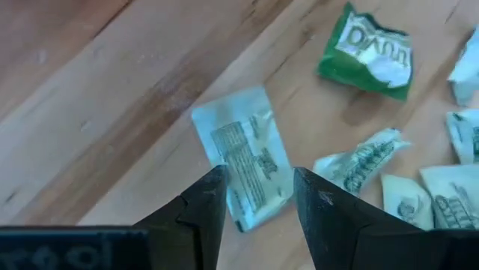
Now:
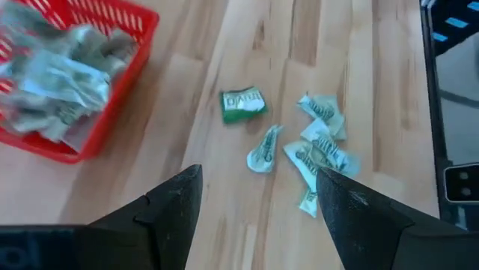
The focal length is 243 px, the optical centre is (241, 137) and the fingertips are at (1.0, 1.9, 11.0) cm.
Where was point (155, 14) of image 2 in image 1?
out of view
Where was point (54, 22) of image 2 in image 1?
out of view
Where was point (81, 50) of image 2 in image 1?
out of view
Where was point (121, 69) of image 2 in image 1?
out of view
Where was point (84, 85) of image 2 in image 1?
out of view
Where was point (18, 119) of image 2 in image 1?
out of view
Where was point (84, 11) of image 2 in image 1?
out of view
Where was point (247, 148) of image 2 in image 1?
[328, 145]
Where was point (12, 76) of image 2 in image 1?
out of view
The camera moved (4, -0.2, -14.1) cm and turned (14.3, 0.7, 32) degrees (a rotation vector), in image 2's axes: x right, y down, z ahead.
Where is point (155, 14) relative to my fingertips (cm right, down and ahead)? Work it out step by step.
In image 1: out of view, so can't triangulate
Depth by eye ≈ 22.4 cm
Right of the camera = (x - centre x) * depth / focal length = (155 - 241) * 22.4 / 243 = -7.9 cm
Down from the camera = (y - centre y) * depth / focal length = (14 - 137) * 22.4 / 243 = -11.3 cm
Offset = (right, down, depth) - fingertips = (-7.9, -11.3, 22.4) - (1.0, 1.9, 11.0) = (-8.9, -13.2, 11.4) cm
Is that point where the fingertips would close? no
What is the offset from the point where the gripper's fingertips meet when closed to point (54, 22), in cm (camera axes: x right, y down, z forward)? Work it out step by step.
In image 1: out of view, so can't triangulate
Depth by eye ≈ 23.7 cm
Right of the camera ≈ -18.5 cm
Down from the camera ≈ -11.4 cm
Offset = (right, down, depth) - fingertips = (-18.5, -11.4, 23.7) - (1.0, 1.9, 11.0) = (-19.5, -13.3, 12.7) cm
Is that point where the fingertips would close? no
